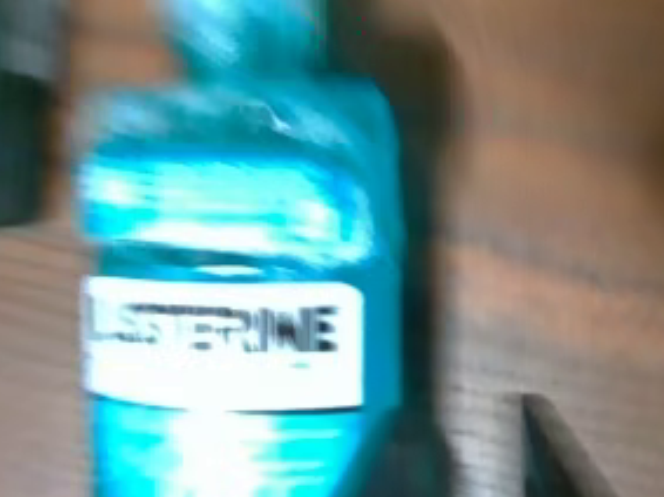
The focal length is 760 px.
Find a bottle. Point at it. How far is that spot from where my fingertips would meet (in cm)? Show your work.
Where the fingertips would meet: pixel (437, 465), depth ≈ 9.5 cm
Bottle: pixel (240, 167), depth ≈ 14.3 cm
Ahead = object depth − fingertip depth = 14.3 − 9.5 = 4.8 cm
Right of the fingertips ≈ -3.7 cm
Down from the fingertips ≈ -3.8 cm
Total distance = √(ahead² + right² + down²) = √(4.8² + (-3.7)² + (-3.8)²) = 7.2 cm
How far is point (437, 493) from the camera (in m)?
0.179
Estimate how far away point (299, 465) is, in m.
0.143
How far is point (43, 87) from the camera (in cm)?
18.9
